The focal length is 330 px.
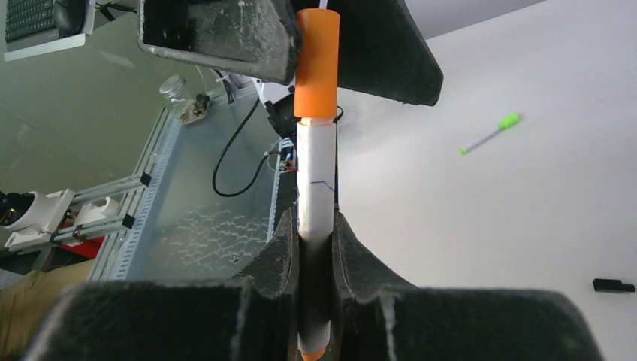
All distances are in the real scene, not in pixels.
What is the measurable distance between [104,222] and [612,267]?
94.1 centimetres

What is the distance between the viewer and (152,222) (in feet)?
2.40

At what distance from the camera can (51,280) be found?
2.801 ft

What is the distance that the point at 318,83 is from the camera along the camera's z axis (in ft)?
0.31

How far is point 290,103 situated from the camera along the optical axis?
55.2 cm

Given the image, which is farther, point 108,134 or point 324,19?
point 108,134

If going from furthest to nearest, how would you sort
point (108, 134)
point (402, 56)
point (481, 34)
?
point (108, 134) → point (481, 34) → point (402, 56)

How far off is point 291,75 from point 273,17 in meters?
0.02

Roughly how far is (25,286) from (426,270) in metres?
1.04

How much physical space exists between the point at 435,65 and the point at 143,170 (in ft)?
2.95

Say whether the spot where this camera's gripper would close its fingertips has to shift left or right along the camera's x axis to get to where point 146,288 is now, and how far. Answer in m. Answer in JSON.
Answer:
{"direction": "left", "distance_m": 0.017}

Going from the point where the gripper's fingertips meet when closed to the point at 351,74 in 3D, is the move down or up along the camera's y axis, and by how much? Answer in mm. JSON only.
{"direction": "up", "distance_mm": 68}

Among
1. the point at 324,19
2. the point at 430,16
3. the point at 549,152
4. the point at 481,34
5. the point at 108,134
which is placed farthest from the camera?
the point at 108,134

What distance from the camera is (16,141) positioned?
138.1 cm

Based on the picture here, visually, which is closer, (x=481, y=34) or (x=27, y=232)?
(x=481, y=34)

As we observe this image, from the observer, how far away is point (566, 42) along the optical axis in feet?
1.88

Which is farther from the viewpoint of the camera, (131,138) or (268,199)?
(131,138)

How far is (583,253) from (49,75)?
1801 millimetres

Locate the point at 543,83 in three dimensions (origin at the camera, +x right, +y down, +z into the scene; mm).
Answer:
(377, -165, 544)

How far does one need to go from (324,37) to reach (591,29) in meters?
0.71

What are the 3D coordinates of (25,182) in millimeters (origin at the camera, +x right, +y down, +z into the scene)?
(-1376, 8, 1489)

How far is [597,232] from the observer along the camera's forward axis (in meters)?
0.40

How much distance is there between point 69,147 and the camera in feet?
4.89

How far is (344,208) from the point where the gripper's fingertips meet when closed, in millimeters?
411

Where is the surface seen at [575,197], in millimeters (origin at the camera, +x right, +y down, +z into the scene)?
(338, 22, 426)

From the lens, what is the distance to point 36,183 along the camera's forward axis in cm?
152.6

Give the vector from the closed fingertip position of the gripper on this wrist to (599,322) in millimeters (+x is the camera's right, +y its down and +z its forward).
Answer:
(304, 136, 198)
